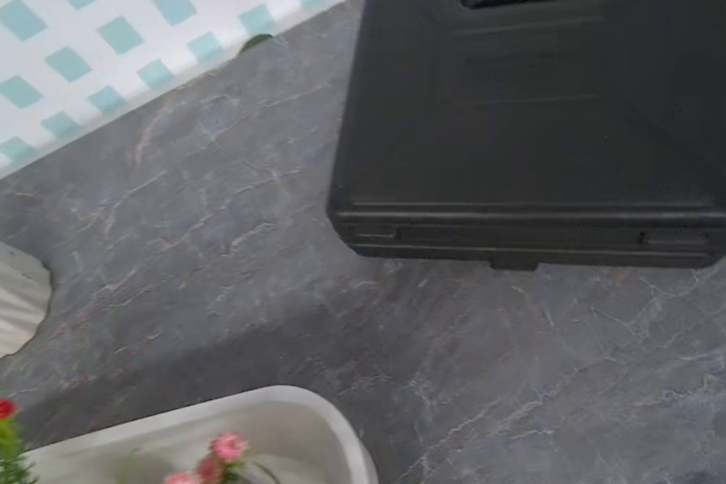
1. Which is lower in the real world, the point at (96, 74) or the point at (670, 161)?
The point at (96, 74) is lower.
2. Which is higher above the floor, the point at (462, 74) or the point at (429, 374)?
The point at (462, 74) is higher.
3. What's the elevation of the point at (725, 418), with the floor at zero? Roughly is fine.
It's 0 centimetres up.
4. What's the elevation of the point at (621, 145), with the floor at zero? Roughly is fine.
Its height is 6 centimetres.
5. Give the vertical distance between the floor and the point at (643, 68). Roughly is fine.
Its height is 6 centimetres.
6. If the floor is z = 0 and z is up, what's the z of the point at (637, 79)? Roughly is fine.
It's 6 centimetres up.
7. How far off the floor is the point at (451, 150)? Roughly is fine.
Its height is 6 centimetres.
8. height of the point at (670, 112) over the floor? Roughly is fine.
It's 6 centimetres up.
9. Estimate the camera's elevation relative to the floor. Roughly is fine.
The camera is at 31 centimetres.
